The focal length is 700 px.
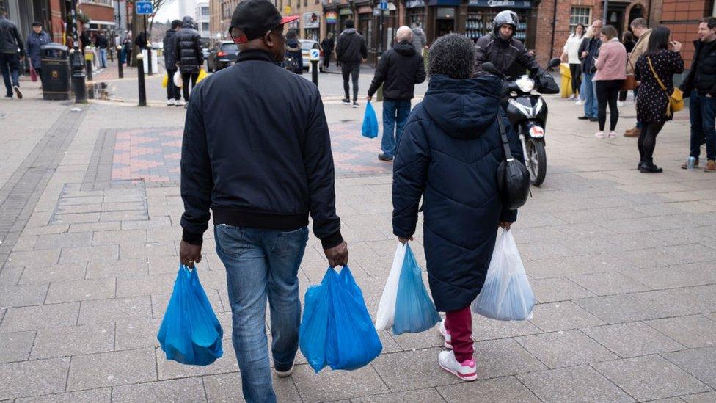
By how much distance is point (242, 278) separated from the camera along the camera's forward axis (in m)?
2.79

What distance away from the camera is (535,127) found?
7.44 m

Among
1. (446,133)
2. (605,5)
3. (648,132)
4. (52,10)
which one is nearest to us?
(446,133)

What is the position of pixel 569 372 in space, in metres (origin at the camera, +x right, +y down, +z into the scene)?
(1.06, 0.85, 3.50)

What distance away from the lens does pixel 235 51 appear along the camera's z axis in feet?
77.9

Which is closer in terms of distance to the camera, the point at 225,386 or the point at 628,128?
the point at 225,386

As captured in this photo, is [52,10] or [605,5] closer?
[605,5]

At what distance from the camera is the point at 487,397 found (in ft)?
10.7

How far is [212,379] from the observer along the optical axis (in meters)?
3.41

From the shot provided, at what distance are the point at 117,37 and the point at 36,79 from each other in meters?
27.3

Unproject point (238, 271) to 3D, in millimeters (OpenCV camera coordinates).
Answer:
(-474, 280, 2791)

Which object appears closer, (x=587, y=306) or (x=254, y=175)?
(x=254, y=175)

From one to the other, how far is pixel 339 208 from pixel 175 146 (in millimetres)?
4191

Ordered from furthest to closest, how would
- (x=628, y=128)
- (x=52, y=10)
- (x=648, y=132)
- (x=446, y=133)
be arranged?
(x=52, y=10)
(x=628, y=128)
(x=648, y=132)
(x=446, y=133)

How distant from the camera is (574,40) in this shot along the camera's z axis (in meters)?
16.3

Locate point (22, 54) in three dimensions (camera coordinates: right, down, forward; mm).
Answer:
(-8165, -3569, 17078)

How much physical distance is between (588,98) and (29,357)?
11415 mm

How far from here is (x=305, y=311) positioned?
3.04 meters

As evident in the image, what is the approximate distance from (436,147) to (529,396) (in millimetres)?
1235

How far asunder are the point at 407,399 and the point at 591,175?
5.70m

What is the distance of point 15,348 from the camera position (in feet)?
12.0

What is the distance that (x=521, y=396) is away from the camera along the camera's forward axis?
3.28 metres

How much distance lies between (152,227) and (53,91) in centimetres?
1188
